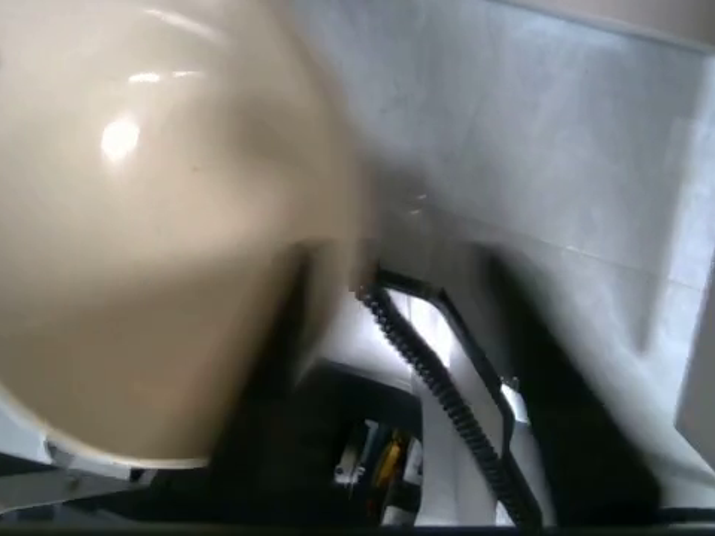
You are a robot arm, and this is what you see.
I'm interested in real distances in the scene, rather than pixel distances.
What's the straight distance from point 659,154 over to point 443,73? Answer: 0.275m
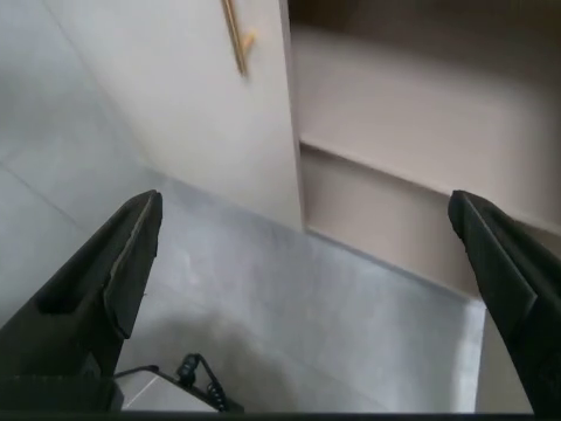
What's the straight distance from point 234,323 over to point 276,71? Answer: 0.583m
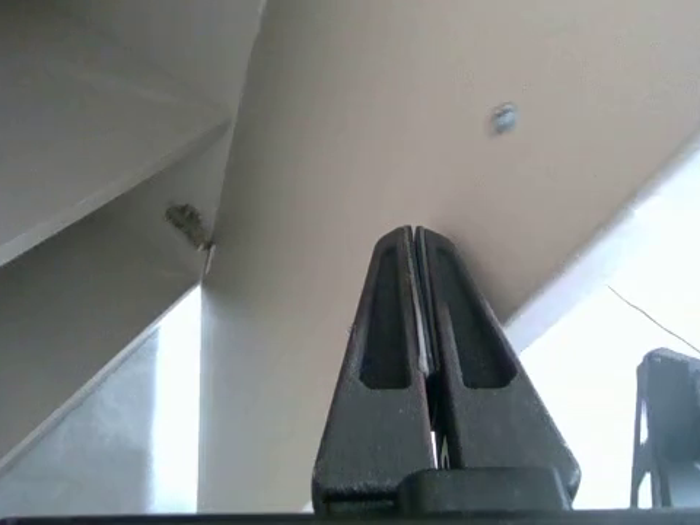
What's the straight distance from point 168,111 over to point 75,428? Answer: 0.424m
